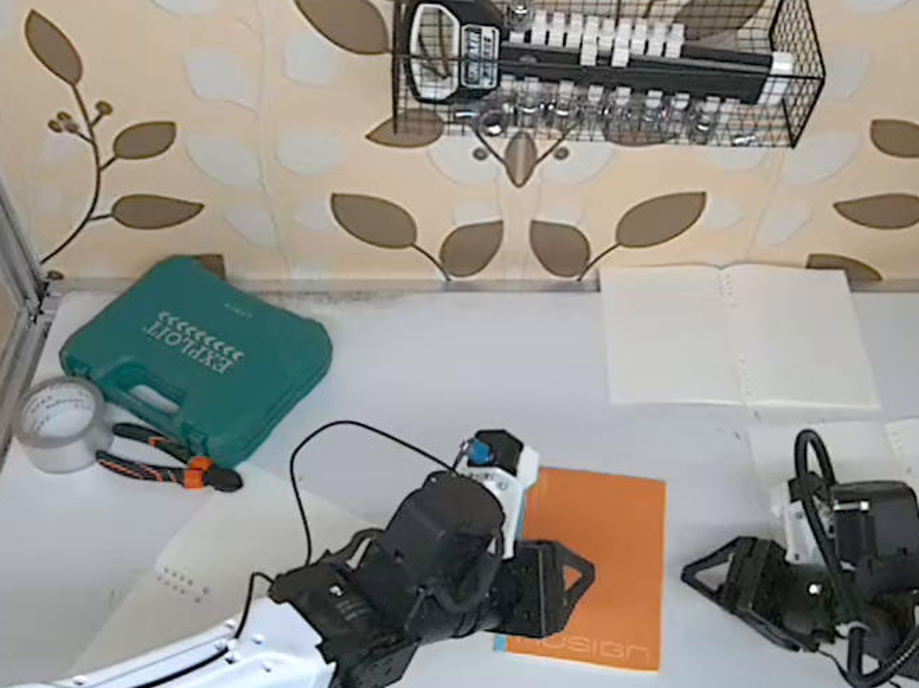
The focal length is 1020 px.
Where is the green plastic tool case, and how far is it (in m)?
(180, 352), 1.106 m
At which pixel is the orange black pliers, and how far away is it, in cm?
(193, 473), 105.3 cm
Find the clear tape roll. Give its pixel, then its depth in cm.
(64, 423), 110.3 cm
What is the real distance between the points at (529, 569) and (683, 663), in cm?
28.3
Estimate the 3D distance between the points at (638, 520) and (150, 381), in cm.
53.9
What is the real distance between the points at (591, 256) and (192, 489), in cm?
54.2
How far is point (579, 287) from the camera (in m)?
1.268
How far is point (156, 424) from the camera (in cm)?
107.3
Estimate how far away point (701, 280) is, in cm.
123.6
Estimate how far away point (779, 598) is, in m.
0.853
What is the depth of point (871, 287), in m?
1.247
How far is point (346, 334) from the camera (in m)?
1.195
